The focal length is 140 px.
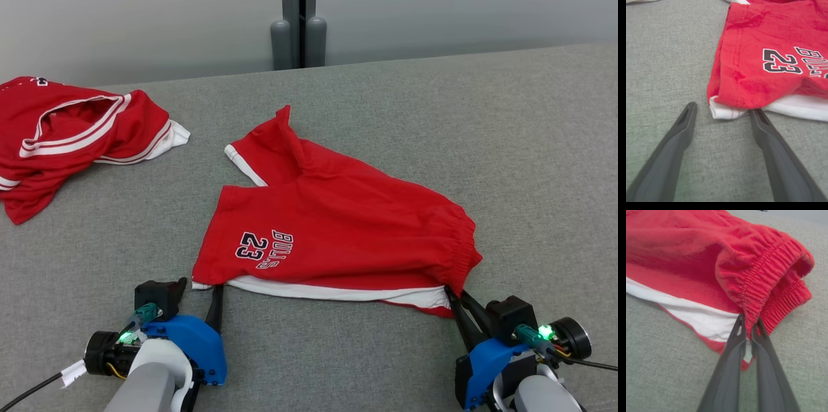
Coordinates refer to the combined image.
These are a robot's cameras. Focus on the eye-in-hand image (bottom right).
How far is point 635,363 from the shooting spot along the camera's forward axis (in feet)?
0.38

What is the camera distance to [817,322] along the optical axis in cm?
11.7

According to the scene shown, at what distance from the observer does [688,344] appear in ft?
0.39

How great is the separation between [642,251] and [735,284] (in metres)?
0.11

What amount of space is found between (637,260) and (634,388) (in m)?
0.12

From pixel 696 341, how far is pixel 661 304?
49 mm

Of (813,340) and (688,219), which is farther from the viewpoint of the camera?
(688,219)

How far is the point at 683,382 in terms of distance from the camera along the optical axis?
0.11 meters

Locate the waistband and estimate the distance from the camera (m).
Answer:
(768, 266), 0.090 m

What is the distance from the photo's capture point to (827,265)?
0.16 m

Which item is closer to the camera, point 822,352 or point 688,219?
point 822,352

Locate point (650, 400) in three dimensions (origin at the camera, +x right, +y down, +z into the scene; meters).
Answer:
(-0.053, 0.062, 0.104)

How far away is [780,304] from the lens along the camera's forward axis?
109 mm

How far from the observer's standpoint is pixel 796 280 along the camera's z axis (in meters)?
0.10

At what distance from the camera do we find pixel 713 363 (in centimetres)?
10.9

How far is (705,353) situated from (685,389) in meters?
0.03

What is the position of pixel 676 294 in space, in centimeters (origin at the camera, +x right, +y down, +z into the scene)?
(-4.7, -1.6, 14.2)

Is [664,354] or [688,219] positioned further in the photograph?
[688,219]
